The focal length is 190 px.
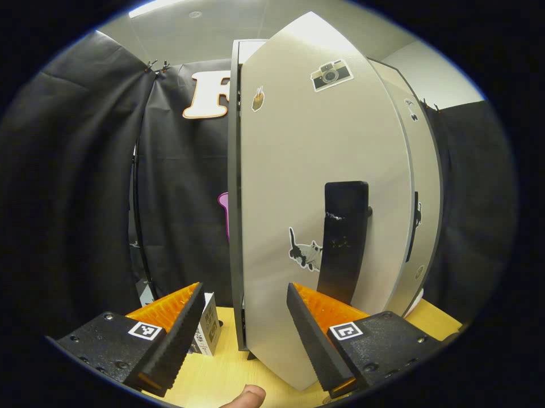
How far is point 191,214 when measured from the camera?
603 millimetres

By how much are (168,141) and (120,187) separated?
27.1 cm

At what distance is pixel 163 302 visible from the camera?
0.086m

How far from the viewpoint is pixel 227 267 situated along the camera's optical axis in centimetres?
63.7

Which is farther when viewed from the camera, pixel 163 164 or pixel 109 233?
pixel 163 164

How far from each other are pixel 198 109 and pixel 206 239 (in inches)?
22.37

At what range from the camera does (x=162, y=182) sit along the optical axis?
1.890 feet

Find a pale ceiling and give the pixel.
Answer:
(202, 28)

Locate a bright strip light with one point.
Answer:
(154,7)

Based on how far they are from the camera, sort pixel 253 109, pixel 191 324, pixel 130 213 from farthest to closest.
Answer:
1. pixel 130 213
2. pixel 253 109
3. pixel 191 324

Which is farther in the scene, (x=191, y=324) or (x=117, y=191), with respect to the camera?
(x=117, y=191)

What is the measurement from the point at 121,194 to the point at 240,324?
598mm

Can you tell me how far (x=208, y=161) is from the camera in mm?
596

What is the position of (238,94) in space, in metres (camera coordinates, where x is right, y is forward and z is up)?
(-0.054, 0.276, 0.233)

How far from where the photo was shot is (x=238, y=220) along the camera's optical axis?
27.6cm

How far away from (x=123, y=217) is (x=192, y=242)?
28.2 cm

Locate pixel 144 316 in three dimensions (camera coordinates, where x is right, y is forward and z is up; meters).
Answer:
(-0.071, 0.065, -0.075)

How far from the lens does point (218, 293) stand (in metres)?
0.640

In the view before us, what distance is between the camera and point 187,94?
56.2 centimetres
